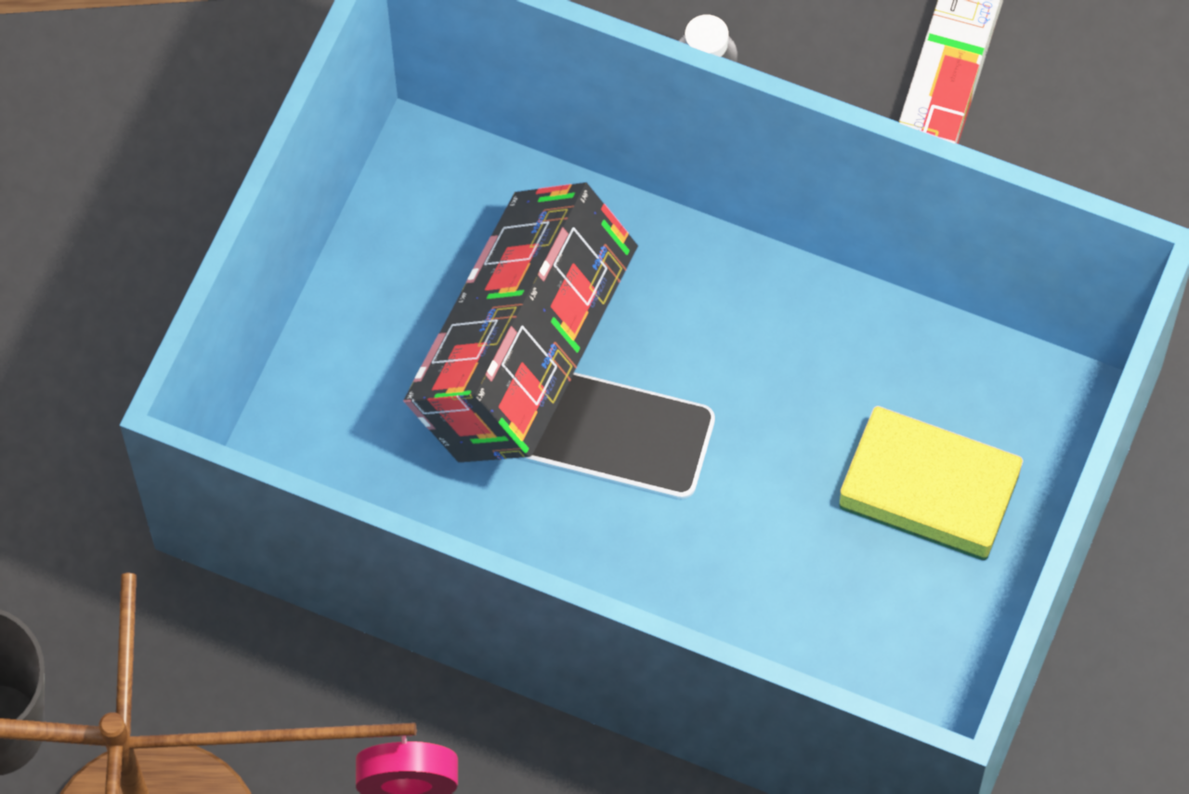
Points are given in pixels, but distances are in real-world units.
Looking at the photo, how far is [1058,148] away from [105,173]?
0.692 metres

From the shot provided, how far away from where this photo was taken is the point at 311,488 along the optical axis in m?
2.677

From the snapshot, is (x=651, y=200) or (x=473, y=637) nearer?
(x=473, y=637)

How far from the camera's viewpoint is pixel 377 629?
9.365 ft

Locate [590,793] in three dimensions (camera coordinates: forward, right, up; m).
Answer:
(2.824, -0.003, -0.269)

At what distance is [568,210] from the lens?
2.888 m

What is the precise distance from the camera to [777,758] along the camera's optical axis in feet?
9.019

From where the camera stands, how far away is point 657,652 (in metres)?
2.660

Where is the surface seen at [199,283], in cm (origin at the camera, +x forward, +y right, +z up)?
(273.6, -26.0, 7.5)

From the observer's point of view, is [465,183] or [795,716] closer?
[795,716]

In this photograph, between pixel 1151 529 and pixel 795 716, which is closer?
pixel 795 716

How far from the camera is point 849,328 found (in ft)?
9.702

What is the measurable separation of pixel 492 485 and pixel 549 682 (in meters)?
0.174

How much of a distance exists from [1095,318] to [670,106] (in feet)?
1.085

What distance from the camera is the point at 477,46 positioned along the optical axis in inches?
114.32

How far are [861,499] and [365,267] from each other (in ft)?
1.312

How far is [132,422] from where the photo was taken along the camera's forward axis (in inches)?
106.15
